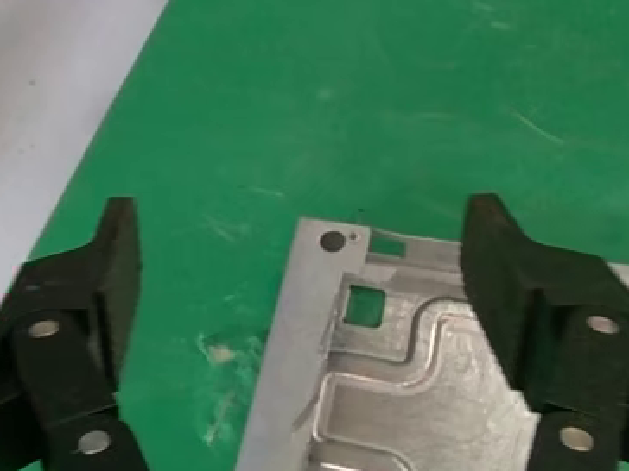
Compute the depth of the surface at (237, 373) in camera coordinates. Answer in a sentence.
The distance between the camera and the surface at (237, 373) comes out to 24.9 centimeters.

which is nearer, the surface at (503, 299) or the surface at (222, 114)
Use a full sentence.
Between the surface at (222, 114) and the surface at (503, 299), the nearer to the camera turns out to be the surface at (503, 299).

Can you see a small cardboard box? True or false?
false

is the plate at (412, 390) closer than 20 centimeters to the camera
True or false?
false

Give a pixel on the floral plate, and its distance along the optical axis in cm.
This image doesn't seem to have a floral plate in it.

